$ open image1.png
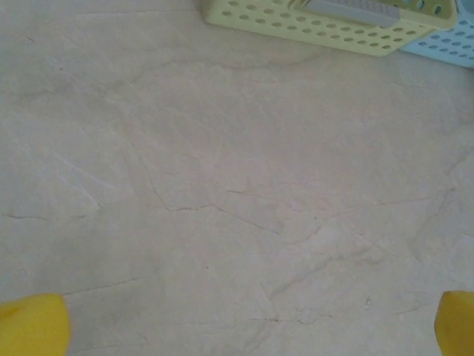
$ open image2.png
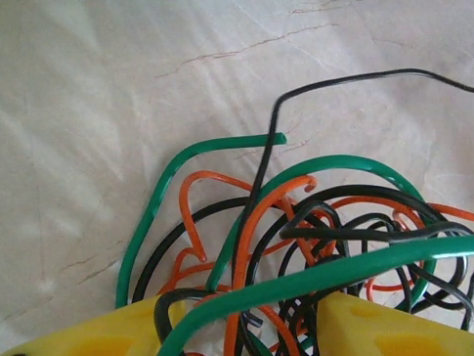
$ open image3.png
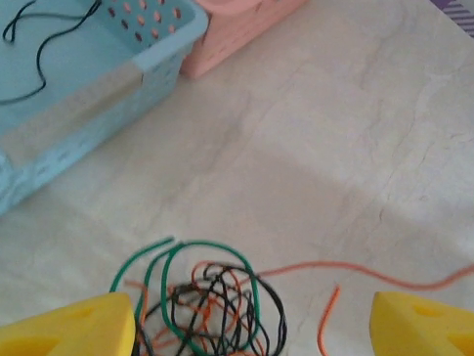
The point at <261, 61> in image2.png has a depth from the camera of 0.123 meters.
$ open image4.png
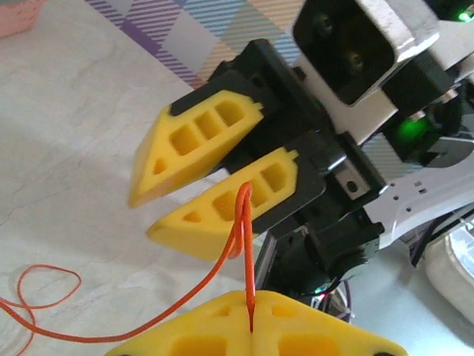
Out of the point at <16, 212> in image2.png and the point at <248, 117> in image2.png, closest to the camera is the point at <16, 212> in image2.png.
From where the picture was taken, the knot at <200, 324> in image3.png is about 0.241 meters away.
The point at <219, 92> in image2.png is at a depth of 0.116 meters.
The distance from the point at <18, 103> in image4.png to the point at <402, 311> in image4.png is 0.631 meters.
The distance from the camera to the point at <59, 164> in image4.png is 0.427 meters.
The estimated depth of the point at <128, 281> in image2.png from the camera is 0.104 meters.
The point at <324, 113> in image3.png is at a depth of 0.342 meters.
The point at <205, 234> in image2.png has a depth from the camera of 0.115 meters.
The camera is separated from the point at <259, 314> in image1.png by 0.297 meters.
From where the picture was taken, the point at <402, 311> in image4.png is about 0.622 meters away.
